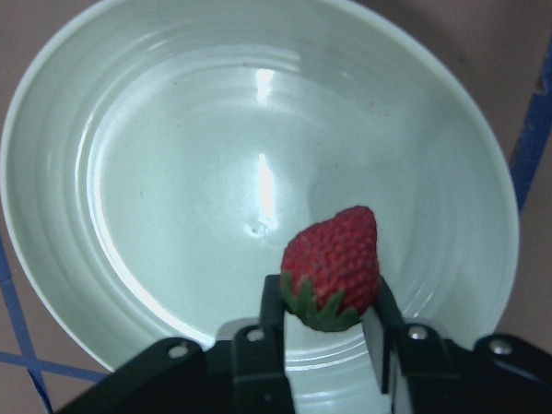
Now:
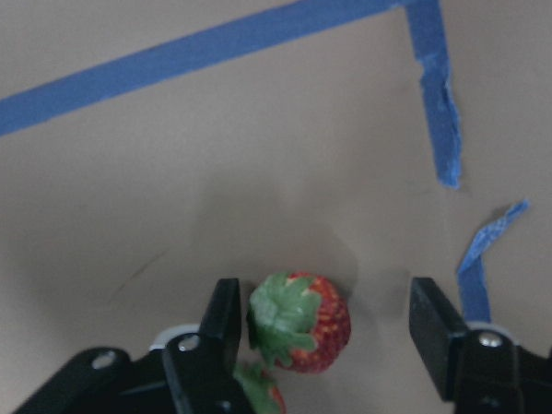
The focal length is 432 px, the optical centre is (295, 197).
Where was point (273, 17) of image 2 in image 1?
out of view
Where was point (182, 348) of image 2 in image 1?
on the gripper
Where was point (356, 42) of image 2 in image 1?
out of view
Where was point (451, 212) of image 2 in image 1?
out of view
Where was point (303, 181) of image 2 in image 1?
out of view
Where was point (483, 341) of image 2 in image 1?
on the gripper
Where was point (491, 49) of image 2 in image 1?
out of view
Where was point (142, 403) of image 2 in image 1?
on the gripper
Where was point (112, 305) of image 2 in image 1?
out of view
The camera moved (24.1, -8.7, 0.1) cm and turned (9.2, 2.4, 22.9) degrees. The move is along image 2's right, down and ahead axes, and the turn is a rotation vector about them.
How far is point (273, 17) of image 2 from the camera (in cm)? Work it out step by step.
Same point in image 1: out of view, so can't triangulate
Estimated depth ≈ 12.5 cm
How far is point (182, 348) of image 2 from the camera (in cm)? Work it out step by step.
Same point in image 1: it moves with the camera, so can't triangulate
Estimated depth ≈ 10.5 cm
